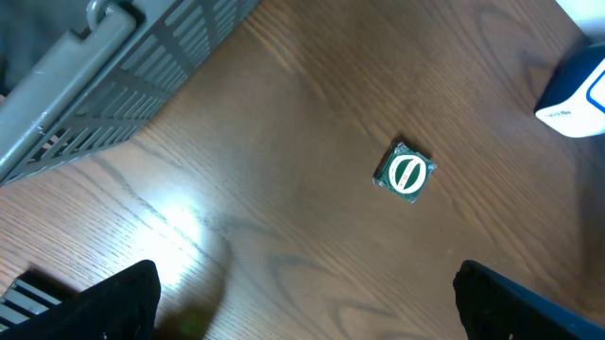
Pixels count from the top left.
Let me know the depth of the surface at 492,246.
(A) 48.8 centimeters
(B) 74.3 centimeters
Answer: (A)
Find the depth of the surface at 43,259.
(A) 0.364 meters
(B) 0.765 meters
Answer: (A)
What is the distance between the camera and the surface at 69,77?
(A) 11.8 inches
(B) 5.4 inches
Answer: (B)
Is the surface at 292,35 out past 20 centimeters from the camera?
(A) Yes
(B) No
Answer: (A)
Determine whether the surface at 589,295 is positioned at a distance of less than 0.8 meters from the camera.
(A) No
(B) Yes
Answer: (B)
